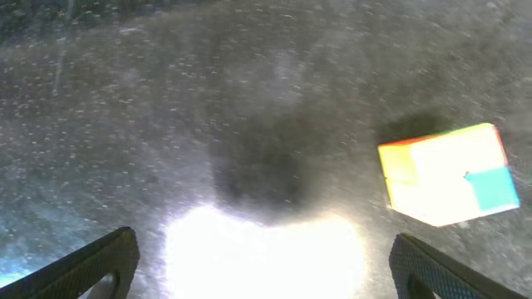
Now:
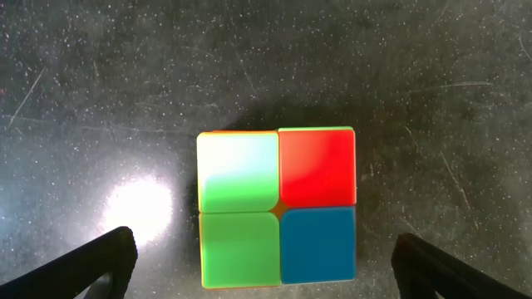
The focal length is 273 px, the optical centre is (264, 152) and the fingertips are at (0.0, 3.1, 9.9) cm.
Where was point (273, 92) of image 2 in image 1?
[406, 115]
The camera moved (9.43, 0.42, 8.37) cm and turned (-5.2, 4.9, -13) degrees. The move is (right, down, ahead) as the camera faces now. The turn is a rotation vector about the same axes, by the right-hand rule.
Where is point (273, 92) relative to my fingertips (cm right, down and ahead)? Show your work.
Same point in image 1: (406, 115)
Lens distortion: small
With the camera's turn undone = (406, 115) rotated by (5.2, -4.9, 13) degrees = (386, 121)
Disparity in x = 386 − 273 = 113 px
Pixels from centre = 386 − 264 = 122 px
Depth = (focal length × move right − pixels from centre × move ahead) / disparity = (273 × 9.43 − 122 × 8.37) / 113 = (2574.39 − 1021.14) / 113 = 1553.25 / 113 = 13.7 cm
Right of the camera = (x − centre x) × depth / focal length = (273 − 264) × 13.7 / 273 = 0.5 cm
Down from the camera = (y − centre y) × depth / focal length = (92 − 152) × 13.7 / 273 = -3.0 cm
From the fingertips = (right, down, depth) − fingertips = (0.5, -3.0, 13.7) − (0.0, 3.1, 9.9) = (0.5, -6.1, 3.8) cm
Would the fingertips close on that exact spot? no
